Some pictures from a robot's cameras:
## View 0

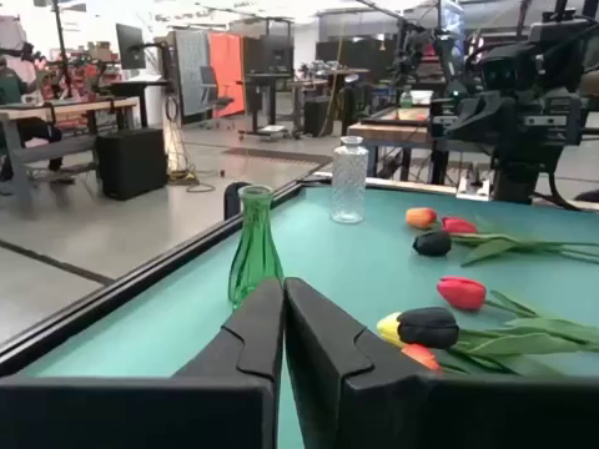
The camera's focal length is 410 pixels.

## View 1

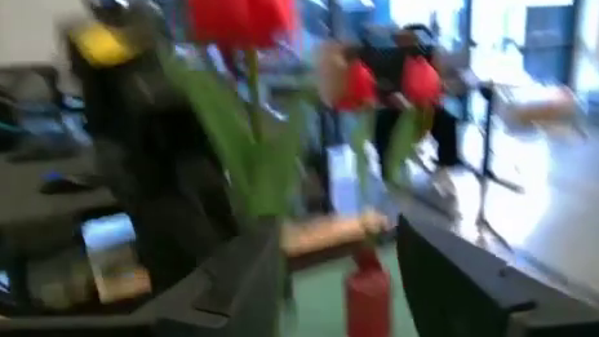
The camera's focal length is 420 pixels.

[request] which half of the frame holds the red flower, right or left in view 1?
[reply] right
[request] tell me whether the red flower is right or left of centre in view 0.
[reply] right
